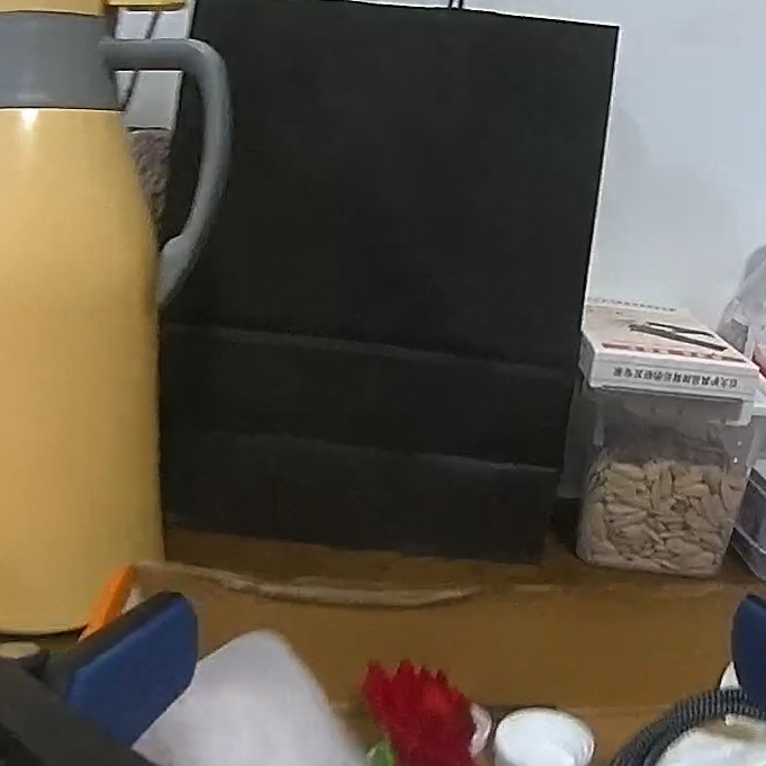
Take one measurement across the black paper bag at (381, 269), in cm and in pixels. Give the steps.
True size ≈ 33.1 cm
Opposite edges: (356, 550), (406, 5)
Apparent size = √((406 - 356)² + (550 - 5)²) = 547 px
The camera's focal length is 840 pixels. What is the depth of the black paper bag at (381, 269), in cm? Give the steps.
Depth = focal length × true size / apparent size = 840 × 33.1 / 547 = 50.8 cm
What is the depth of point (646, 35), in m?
0.554
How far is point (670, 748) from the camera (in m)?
0.265
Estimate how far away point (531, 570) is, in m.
0.517
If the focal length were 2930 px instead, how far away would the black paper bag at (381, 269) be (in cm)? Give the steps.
Depth = focal length × true size / apparent size = 2930 × 33.1 / 547 = 177.3 cm
